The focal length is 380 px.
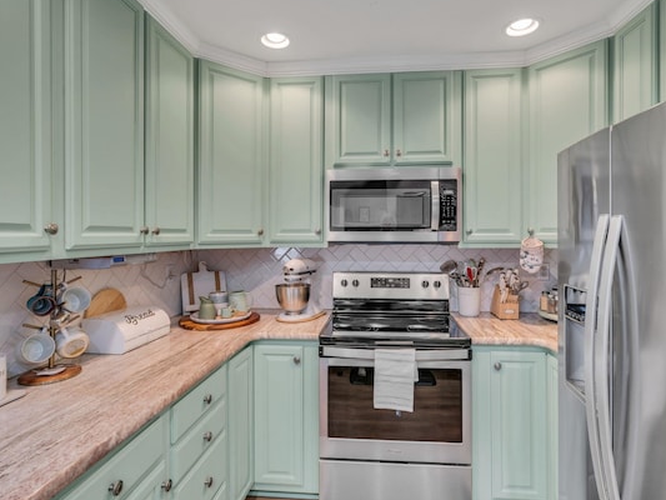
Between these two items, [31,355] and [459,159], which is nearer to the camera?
[31,355]

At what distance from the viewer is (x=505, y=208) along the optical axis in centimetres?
211

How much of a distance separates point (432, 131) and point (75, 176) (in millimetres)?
1741

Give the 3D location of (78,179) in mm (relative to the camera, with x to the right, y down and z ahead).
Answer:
(-820, -229, 1254)

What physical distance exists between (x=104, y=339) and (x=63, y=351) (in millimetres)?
230

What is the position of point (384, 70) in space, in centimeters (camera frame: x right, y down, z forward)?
(30, -105, 218)

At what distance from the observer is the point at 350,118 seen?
2.22 meters

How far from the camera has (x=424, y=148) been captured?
7.10ft

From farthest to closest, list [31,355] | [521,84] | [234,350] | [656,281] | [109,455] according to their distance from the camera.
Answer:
1. [521,84]
2. [234,350]
3. [31,355]
4. [109,455]
5. [656,281]

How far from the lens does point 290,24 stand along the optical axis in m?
1.85

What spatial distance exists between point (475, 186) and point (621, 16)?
3.25ft

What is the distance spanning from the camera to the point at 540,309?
2.20 metres

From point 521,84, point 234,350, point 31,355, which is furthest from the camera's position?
point 521,84

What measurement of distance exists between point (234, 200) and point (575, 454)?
1905mm

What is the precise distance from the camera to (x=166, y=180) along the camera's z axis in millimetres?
1801

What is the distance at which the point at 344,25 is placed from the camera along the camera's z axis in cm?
184

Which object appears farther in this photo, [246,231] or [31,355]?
[246,231]

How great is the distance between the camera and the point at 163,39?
1.78 metres

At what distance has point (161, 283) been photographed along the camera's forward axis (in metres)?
2.29

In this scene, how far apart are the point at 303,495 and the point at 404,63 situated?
8.10 feet

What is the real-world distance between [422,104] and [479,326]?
4.28 ft

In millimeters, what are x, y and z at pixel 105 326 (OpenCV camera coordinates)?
(-950, 322, 1626)
